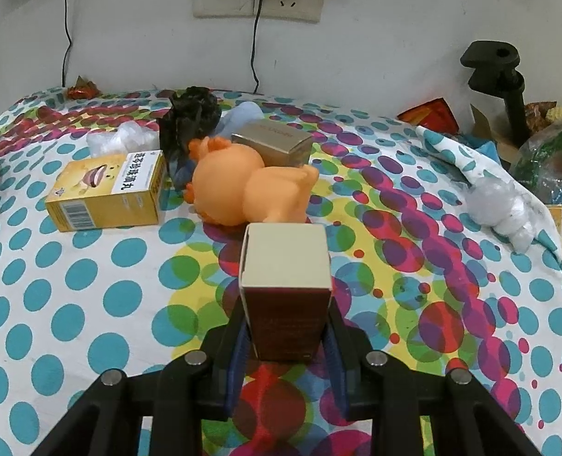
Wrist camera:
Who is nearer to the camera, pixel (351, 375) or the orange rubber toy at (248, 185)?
Pixel (351, 375)

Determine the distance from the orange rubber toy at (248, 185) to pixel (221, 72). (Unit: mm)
289mm

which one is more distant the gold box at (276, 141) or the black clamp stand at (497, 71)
The black clamp stand

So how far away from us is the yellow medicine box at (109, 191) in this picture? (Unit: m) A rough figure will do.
0.16m

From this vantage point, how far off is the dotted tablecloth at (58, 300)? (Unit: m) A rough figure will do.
0.13m

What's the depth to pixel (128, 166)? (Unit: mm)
176mm

